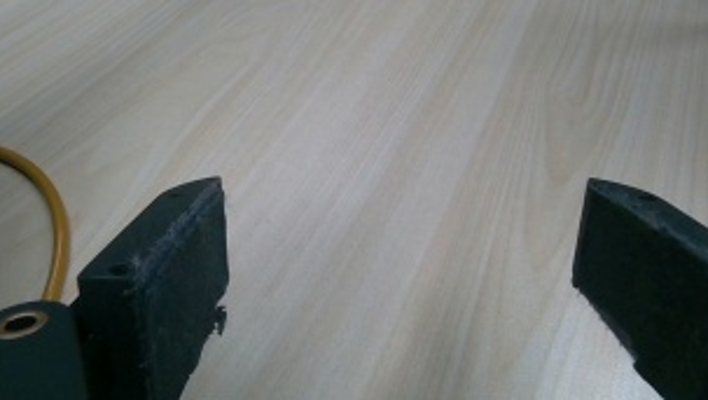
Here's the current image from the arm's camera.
dist the spot at pixel [618, 40] to the spot at pixel [706, 183]?
[a] 0.032 m [b] 0.057 m [c] 0.174 m [d] 0.099 m
[d]
Camera-to-spot at pixel [122, 377] range?
[a] 0.141 m [b] 0.070 m [c] 0.576 m [d] 0.285 m
[b]
closer one? the spot at pixel [244, 373] / the spot at pixel [618, 40]
[a] the spot at pixel [618, 40] [b] the spot at pixel [244, 373]
[b]
Which is further into the scene, the spot at pixel [524, 349] or the spot at pixel [706, 183]?
[a] the spot at pixel [524, 349] [b] the spot at pixel [706, 183]
[b]
If you measured from the camera, would the spot at pixel [592, 209] or the spot at pixel [489, 202] be closer?
[a] the spot at pixel [489, 202] [b] the spot at pixel [592, 209]
[b]
